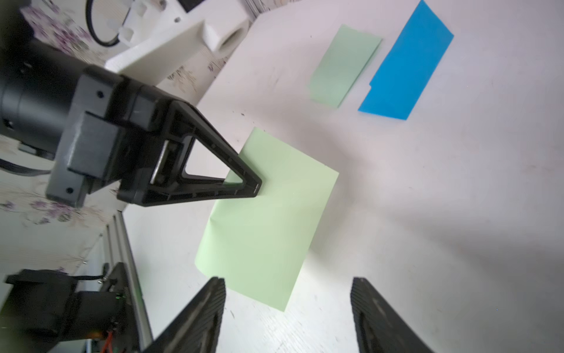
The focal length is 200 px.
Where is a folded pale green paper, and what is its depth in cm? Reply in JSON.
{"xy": [344, 65], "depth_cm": 29.6}
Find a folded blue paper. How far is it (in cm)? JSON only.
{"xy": [405, 61], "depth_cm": 22.2}
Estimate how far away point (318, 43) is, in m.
0.386
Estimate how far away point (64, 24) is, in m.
0.417
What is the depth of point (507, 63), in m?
0.191
